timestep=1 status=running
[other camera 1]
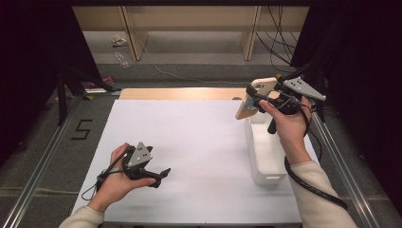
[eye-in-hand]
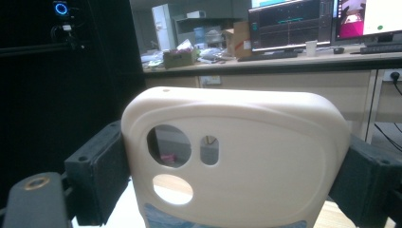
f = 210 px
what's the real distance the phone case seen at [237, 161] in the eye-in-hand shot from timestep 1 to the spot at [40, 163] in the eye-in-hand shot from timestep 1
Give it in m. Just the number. 1.43
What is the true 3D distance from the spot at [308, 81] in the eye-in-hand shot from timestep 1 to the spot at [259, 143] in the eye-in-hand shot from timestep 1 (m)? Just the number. 1.51
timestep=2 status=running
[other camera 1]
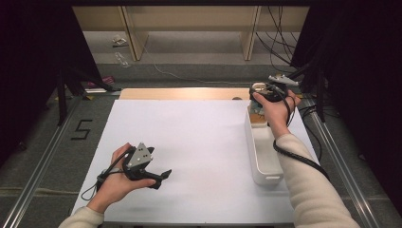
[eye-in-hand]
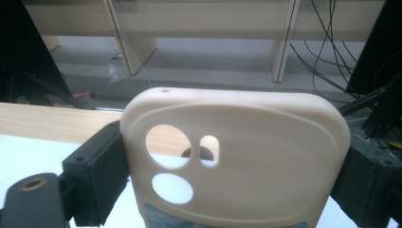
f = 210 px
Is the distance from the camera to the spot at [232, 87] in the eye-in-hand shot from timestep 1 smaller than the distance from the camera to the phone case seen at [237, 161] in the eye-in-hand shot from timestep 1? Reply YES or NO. NO
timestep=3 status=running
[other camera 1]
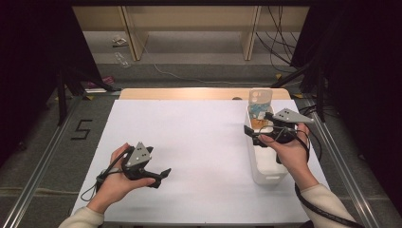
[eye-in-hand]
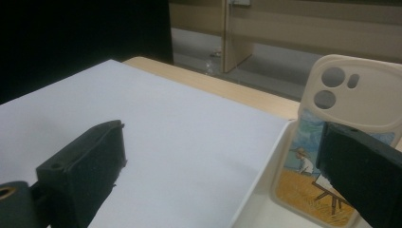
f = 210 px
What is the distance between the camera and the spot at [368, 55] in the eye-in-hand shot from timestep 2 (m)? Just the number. 1.00
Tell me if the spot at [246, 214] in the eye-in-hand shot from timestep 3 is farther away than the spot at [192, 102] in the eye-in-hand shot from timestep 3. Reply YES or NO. NO
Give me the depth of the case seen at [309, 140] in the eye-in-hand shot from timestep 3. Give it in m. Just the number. 0.21
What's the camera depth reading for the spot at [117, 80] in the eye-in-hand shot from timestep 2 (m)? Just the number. 1.70
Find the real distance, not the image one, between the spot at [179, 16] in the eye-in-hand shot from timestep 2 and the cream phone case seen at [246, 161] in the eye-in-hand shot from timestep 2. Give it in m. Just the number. 1.48
